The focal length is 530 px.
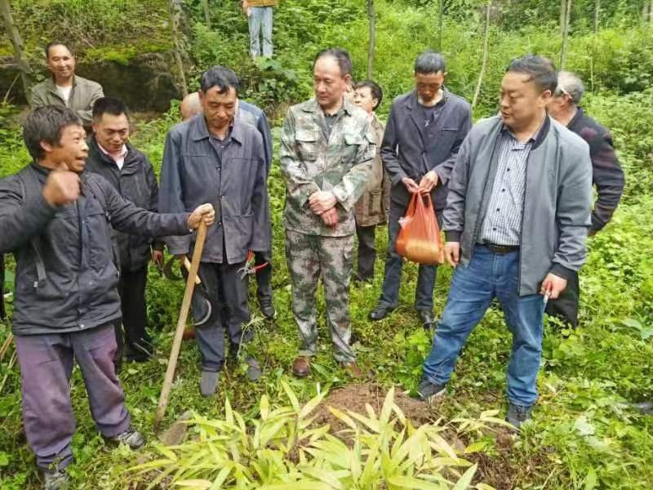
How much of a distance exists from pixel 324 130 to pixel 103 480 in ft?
8.14

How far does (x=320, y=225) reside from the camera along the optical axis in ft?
11.7

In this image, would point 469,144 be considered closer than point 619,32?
Yes

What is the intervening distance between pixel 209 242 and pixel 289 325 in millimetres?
1291

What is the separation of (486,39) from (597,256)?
499 centimetres

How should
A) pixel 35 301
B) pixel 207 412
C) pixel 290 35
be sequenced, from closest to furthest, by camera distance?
pixel 35 301
pixel 207 412
pixel 290 35

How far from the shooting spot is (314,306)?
3.91 metres

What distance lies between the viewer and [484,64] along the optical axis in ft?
29.3

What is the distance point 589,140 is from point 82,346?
11.8ft

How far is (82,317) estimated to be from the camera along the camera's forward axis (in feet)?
9.22

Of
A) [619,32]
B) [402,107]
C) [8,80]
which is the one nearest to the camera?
[402,107]

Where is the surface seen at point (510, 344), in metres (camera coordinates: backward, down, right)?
(-4.06, 0.77, 1.42)

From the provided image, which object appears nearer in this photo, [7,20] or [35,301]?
[35,301]

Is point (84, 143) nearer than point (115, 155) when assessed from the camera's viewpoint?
Yes

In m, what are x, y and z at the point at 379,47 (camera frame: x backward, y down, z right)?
(-10.65, -4.00, 1.07)

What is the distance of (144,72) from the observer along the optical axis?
7.62m

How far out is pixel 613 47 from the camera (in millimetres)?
11281

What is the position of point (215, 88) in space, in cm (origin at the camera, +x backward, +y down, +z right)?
(-322, -96, -68)

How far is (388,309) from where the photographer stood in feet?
15.0

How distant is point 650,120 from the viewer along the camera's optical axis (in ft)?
29.3

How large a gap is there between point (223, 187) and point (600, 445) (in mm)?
2743

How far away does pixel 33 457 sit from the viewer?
10.1 feet

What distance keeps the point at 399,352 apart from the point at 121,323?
208 cm
